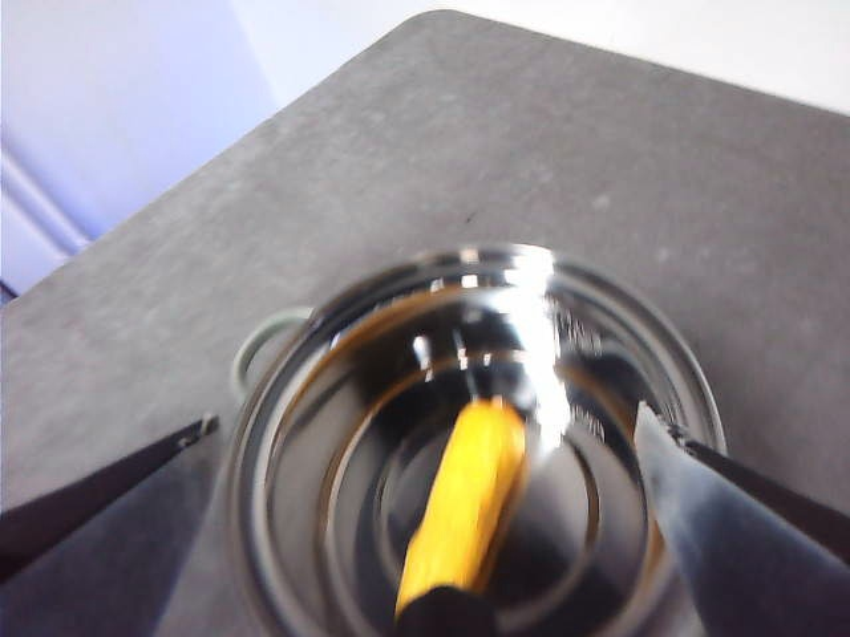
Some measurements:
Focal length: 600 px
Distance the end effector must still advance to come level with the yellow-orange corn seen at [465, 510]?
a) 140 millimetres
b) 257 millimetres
a

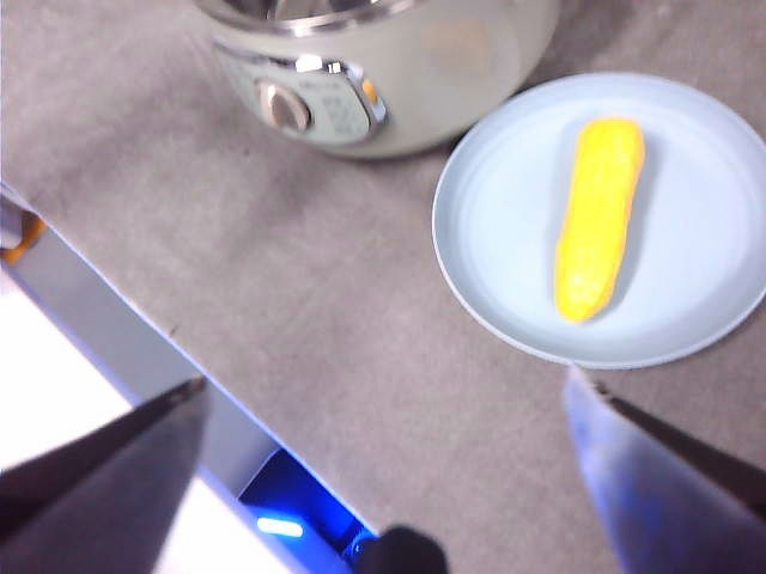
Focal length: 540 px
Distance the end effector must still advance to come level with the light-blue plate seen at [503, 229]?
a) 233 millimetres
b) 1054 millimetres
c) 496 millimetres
a

